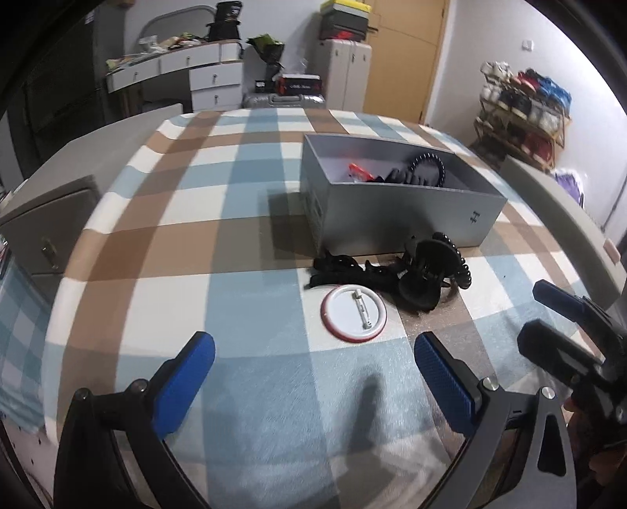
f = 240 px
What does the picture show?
A gripper reaches over a cloth-covered table holding an open grey box, black hair accessories and a round badge, with a shoe rack and white furniture behind.
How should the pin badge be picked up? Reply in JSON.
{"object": "pin badge", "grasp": "grip it gently by opposite edges of the rim", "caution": "avoid pressing on the pin on its back"}
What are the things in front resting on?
A table with a checked cloth
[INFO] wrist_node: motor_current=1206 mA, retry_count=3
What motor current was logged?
The logged motor current was 1206 mA.
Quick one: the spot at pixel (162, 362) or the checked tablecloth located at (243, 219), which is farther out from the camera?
the checked tablecloth located at (243, 219)
